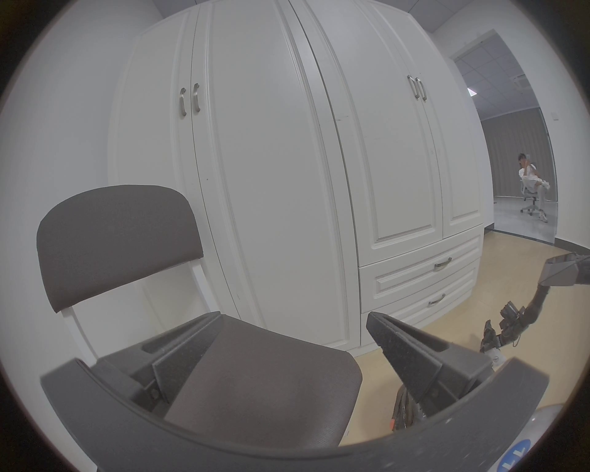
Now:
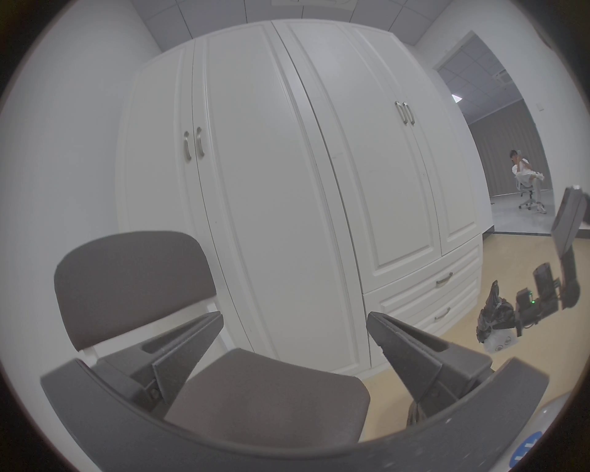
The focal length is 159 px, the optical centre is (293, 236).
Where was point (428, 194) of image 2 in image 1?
[434, 173]
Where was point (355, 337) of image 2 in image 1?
[347, 313]
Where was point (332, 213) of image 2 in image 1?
[333, 176]
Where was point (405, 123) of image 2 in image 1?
[416, 97]
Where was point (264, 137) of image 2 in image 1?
[265, 94]
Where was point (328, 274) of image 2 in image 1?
[324, 242]
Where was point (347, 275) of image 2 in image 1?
[344, 245]
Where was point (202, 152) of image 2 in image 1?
[198, 108]
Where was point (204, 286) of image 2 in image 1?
[190, 246]
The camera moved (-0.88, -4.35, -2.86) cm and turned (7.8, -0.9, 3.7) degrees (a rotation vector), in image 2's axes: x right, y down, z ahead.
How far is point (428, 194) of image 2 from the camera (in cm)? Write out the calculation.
In image 1: (434, 173)
Lens distortion: too large to triangulate
Estimated depth ≈ 48.3 cm
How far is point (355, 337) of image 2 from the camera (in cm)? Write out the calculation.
In image 1: (347, 313)
Lens distortion: too large to triangulate
Estimated depth ≈ 48.5 cm
